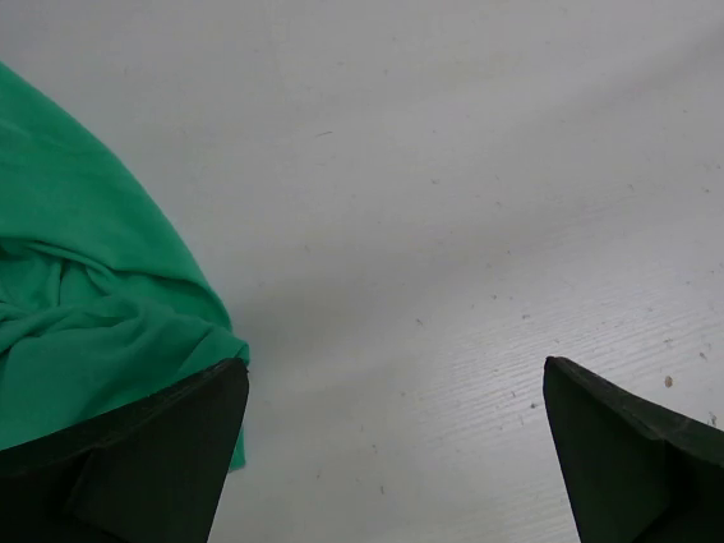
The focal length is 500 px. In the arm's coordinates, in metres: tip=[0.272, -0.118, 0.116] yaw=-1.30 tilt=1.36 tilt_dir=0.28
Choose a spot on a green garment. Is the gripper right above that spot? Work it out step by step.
Green garment: at (110, 313)
Where the gripper would land: (408, 444)
Offset right in the image ~ -0.138 m
Offset up in the image ~ 0.053 m
Image right, in the arm's axes = (cos(yaw), sin(yaw)) = (cos(-1.30), sin(-1.30)) = (0.267, -0.964)
Image up, in the arm's axes = (-sin(yaw), cos(yaw)) = (0.964, 0.267)
Move = offset right * image right + offset up * image up = -0.138 * (0.267, -0.964) + 0.053 * (0.964, 0.267) = (0.014, 0.147) m
Target = tip + move = (0.272, -0.118) + (0.014, 0.147) = (0.286, 0.029) m
Distance to move = sqrt(0.014**2 + 0.147**2) = 0.148 m
Lined up (within 0.02 m)? 0.148 >= 0.02, so no
